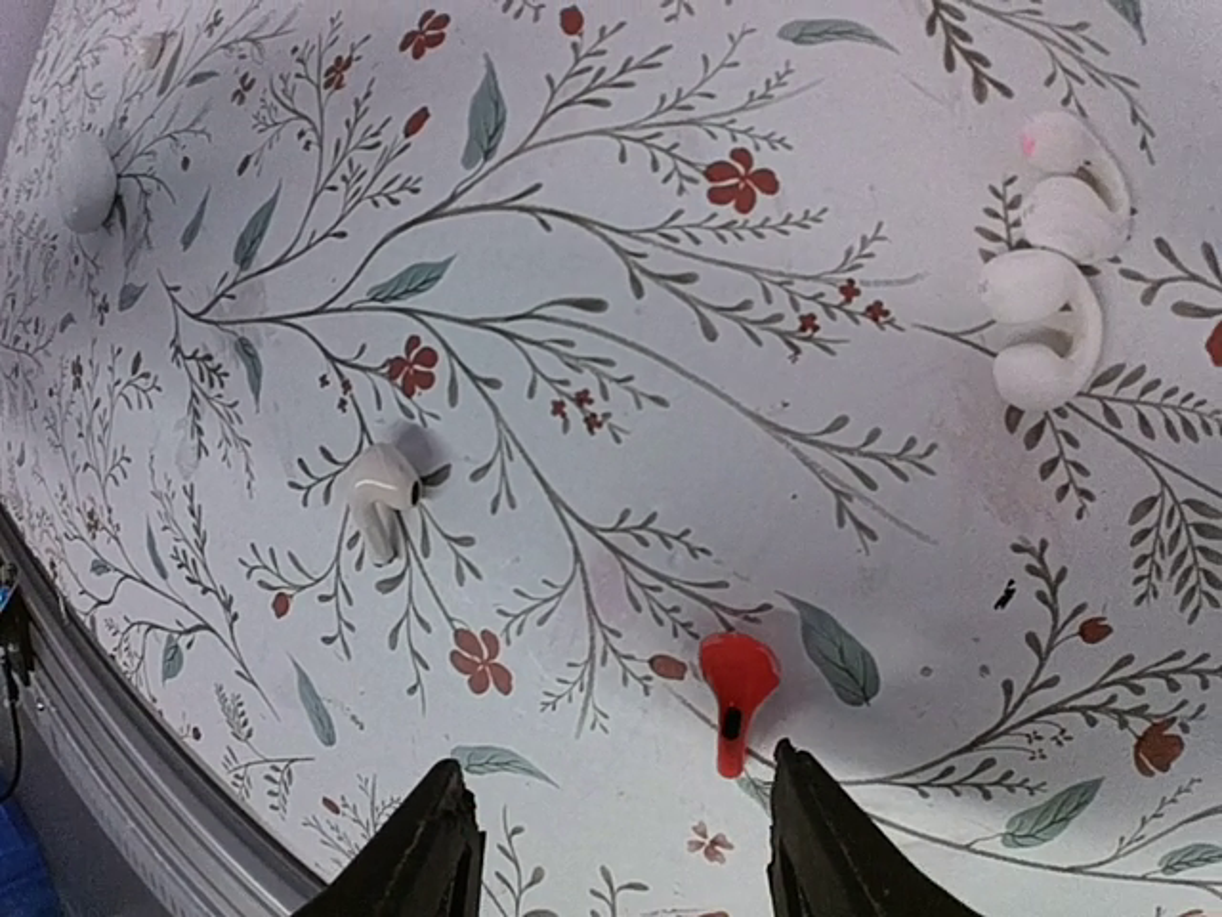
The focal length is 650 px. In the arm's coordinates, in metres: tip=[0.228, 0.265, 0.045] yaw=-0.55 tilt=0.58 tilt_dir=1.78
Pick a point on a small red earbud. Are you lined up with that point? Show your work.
Small red earbud: at (739, 667)
Going straight down, the gripper lands at: (697, 699)
Gap right in the image ≈ 0.010 m
Gap up in the image ≈ 0.010 m
Image right, in the arm's axes = (cos(yaw), sin(yaw)) = (cos(-0.55), sin(-0.55)) = (0.853, -0.523)
Image up, in the arm's axes = (-sin(yaw), cos(yaw)) = (0.523, 0.853)
Move = gap right * image right + gap up * image up = 0.010 * (0.853, -0.523) + 0.010 * (0.523, 0.853) = (0.014, 0.003) m
New position = tip + move = (0.228, 0.265) + (0.014, 0.003) = (0.242, 0.268) m
Length of the move = sqrt(0.014^2 + 0.003^2) = 0.014 m
Lined up (within 0.02 m)? 0.014 < 0.02, so yes
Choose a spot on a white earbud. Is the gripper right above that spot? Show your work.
White earbud: at (1028, 285)
Going straight down, the gripper lands at: (697, 699)
Gap right in the image ≈ 0.062 m
Gap up in the image ≈ 0.078 m
Image right, in the arm's axes = (cos(yaw), sin(yaw)) = (cos(-0.55), sin(-0.55)) = (0.853, -0.523)
Image up, in the arm's axes = (-sin(yaw), cos(yaw)) = (0.523, 0.853)
Move = gap right * image right + gap up * image up = 0.062 * (0.853, -0.523) + 0.078 * (0.523, 0.853) = (0.094, 0.034) m
New position = tip + move = (0.228, 0.265) + (0.094, 0.034) = (0.322, 0.299) m
Length of the move = sqrt(0.094^2 + 0.034^2) = 0.100 m
Lined up (within 0.02 m)? 0.100 >= 0.02, so no
